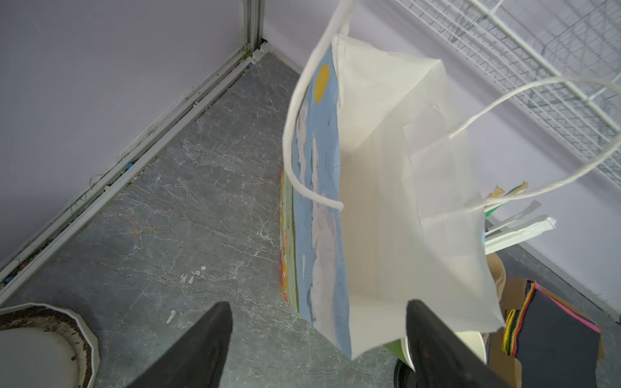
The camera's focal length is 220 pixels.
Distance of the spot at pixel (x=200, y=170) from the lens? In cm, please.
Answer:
The camera is 37.5 cm from the spot at pixel (x=200, y=170).
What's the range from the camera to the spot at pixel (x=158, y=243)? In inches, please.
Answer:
12.9 in from the camera.
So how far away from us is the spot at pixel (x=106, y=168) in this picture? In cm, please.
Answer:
It's roughly 37.5 cm from the lens.
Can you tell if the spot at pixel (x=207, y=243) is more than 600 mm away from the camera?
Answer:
no
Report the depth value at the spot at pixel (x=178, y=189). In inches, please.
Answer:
Estimated at 14.1 in.
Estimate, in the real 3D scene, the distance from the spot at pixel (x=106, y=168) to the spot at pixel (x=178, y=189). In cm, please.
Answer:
roughly 14.1 cm
